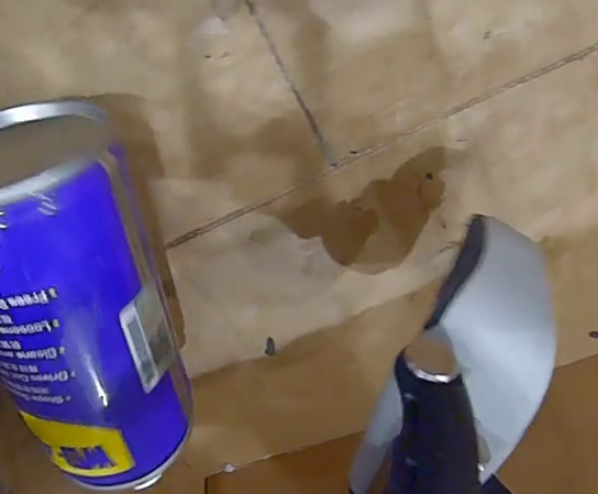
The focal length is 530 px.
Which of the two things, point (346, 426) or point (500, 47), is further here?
point (346, 426)

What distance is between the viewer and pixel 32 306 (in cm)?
10.1

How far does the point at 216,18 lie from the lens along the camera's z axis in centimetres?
11.1

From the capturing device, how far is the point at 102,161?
0.337 feet

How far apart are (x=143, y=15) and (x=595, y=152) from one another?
0.117 meters

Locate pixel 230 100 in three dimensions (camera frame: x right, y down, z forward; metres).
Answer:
(-0.018, -0.034, 0.123)

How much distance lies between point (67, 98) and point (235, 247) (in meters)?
0.059

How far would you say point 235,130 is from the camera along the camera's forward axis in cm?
12.8

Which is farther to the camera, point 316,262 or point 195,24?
point 316,262

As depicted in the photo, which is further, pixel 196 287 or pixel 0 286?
pixel 196 287

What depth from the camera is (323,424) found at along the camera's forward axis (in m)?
0.208

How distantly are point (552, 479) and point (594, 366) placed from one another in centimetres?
4.2

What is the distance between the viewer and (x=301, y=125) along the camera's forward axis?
12.9 cm

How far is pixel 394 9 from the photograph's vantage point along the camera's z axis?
11.4 cm

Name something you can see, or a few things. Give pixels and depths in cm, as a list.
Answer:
- blue spray can (53, 283): 10.1 cm
- box floor (446, 29): 11.8 cm

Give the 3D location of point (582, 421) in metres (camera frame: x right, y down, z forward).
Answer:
(0.092, 0.059, 0.185)

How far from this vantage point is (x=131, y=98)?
0.120m
